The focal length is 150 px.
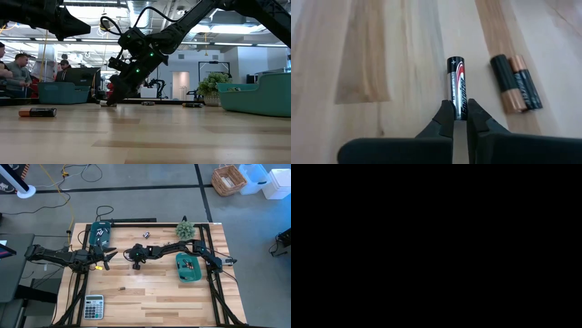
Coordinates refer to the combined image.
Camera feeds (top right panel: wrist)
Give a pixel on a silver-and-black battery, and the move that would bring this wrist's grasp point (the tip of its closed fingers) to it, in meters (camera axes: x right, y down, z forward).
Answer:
(457, 86), offset (0.003, -0.016, -0.002)

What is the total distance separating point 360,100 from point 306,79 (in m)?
0.046

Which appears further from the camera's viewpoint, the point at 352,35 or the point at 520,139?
the point at 352,35

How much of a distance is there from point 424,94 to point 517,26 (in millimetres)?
127

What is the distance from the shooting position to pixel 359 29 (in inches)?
5.33

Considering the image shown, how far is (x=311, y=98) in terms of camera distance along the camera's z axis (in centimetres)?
10.7

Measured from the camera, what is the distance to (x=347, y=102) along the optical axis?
109 millimetres

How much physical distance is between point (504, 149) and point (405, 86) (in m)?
0.093

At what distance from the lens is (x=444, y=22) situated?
0.149 m

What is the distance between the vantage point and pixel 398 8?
0.151 m

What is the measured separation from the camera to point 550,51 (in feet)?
0.488

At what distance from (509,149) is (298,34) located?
0.177 meters

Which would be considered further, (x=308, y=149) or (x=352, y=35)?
(x=352, y=35)

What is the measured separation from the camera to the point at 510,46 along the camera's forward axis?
145mm

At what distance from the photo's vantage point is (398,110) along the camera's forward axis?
0.110 meters

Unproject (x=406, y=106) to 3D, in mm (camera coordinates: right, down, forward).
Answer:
(-25, 18, 112)

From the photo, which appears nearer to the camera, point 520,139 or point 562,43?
point 520,139

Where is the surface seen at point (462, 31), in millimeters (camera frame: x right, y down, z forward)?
(24, -52, 147)
